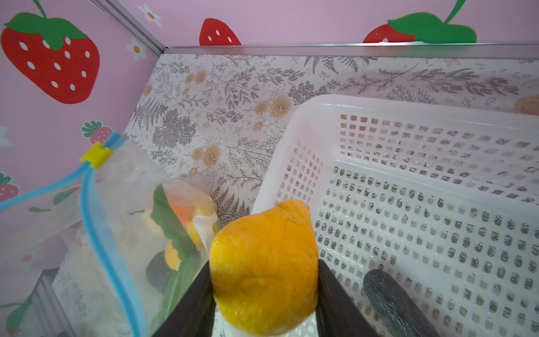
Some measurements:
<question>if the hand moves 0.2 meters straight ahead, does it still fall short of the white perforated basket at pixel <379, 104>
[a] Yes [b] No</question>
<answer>b</answer>
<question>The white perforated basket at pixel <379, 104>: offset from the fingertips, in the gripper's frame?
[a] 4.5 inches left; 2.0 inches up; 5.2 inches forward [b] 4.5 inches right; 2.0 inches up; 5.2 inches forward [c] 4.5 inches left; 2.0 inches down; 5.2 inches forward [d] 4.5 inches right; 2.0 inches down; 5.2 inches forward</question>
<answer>b</answer>
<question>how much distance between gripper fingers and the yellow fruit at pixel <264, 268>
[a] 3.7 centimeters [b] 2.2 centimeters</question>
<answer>b</answer>
